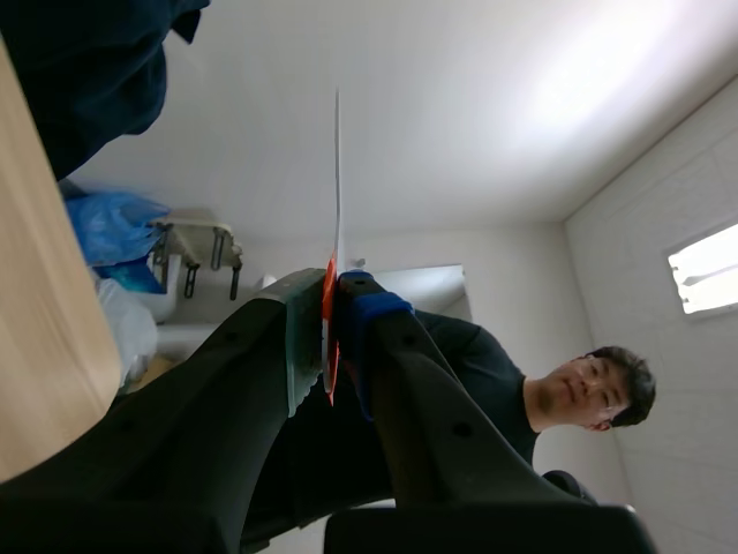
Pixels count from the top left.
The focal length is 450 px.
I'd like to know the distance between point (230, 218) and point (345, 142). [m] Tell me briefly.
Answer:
Around 0.78 metres.
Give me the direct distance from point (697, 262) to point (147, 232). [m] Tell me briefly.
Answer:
About 2.20 metres.
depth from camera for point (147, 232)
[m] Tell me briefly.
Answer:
1.82 metres from the camera.
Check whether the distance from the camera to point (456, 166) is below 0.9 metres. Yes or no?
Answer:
No
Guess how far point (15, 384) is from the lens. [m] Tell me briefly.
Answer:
Around 0.39 metres.
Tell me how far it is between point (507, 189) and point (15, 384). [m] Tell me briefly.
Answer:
Roughly 2.05 metres in a straight line.
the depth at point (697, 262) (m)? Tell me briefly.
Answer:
About 1.76 metres from the camera.
